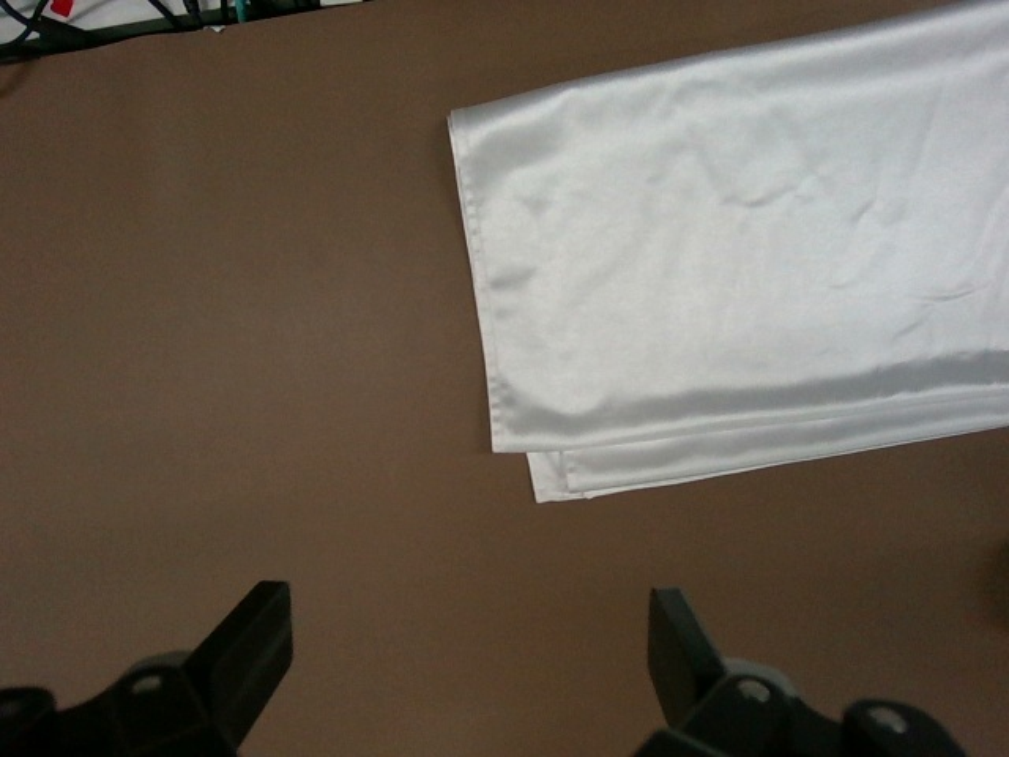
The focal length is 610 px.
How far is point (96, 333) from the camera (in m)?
0.578
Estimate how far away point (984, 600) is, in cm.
54.4
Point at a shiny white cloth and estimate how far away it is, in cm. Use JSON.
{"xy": [741, 251], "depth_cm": 53.3}
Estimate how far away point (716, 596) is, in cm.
55.8
